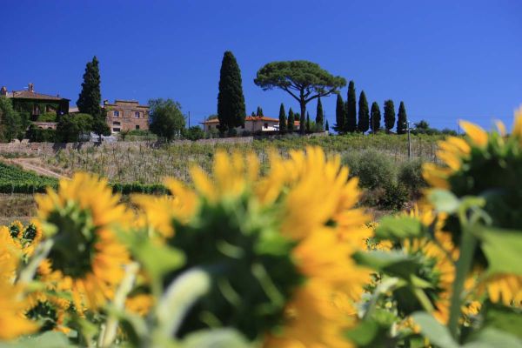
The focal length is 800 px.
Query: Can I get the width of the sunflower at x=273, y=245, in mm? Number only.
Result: 257
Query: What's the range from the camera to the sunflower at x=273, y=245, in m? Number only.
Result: 0.910
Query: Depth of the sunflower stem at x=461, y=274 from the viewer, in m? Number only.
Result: 0.921
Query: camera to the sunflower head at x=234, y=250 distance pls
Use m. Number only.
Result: 0.910
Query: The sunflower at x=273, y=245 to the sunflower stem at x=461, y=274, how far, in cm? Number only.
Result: 21.9
